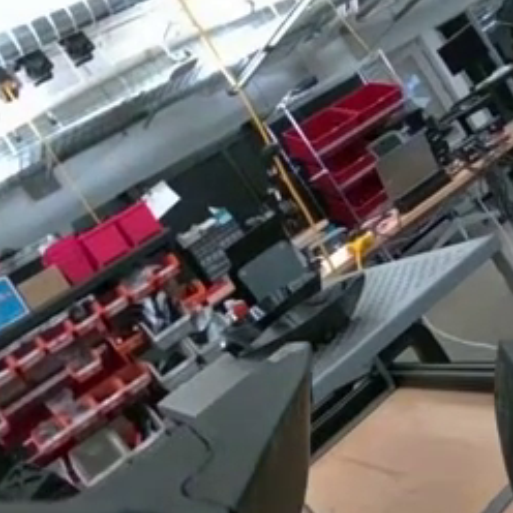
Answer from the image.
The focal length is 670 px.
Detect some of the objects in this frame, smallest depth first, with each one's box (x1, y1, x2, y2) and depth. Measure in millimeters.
- cardboard box: [19, 267, 70, 310], 2210 mm
- red storage bin: [41, 236, 95, 283], 2251 mm
- red storage bin: [81, 219, 130, 269], 2296 mm
- red storage bin: [112, 203, 161, 246], 2347 mm
- black laptop: [370, 132, 449, 213], 2938 mm
- red plastic crate: [310, 145, 376, 190], 4691 mm
- red storage bin: [283, 83, 403, 168], 4717 mm
- red plastic crate: [333, 83, 403, 122], 4762 mm
- black computer monitor: [439, 25, 492, 81], 4800 mm

